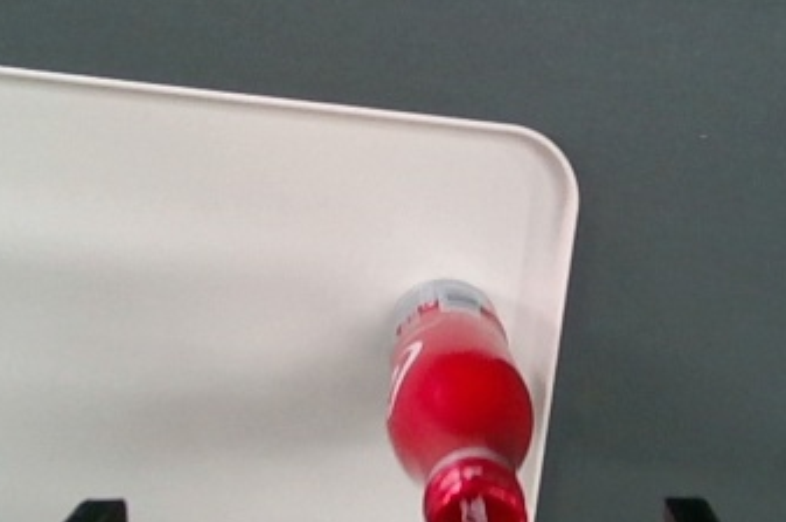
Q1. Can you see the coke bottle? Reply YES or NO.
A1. YES.

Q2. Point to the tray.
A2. (38, 343)

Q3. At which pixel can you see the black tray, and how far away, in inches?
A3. Black tray not visible.

